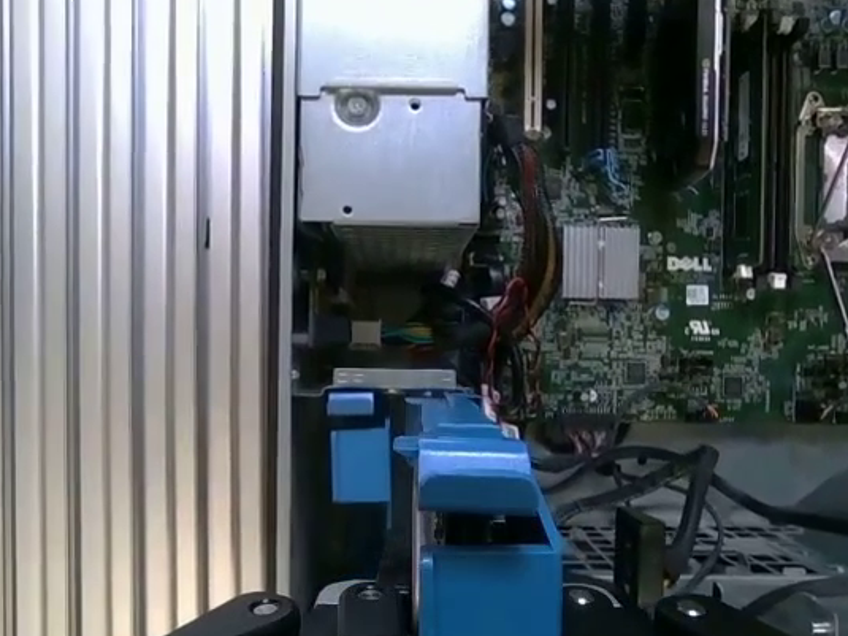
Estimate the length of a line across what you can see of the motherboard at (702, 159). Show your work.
Physical size ~ 21.4 cm
Endpoints: (702, 10), (702, 419)
Size in pixels = 419 - 10 = 409 px
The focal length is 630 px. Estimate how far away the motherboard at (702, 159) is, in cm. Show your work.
Depth = focal length * physical size / size in pixels = 630 * 21.4 / 409 = 33.0 cm
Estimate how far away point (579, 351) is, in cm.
36.2
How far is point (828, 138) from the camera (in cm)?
36.1
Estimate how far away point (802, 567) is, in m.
0.299
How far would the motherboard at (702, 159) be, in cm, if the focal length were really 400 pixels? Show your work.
Depth = focal length * physical size / size in pixels = 400 * 21.4 / 409 = 20.9 cm
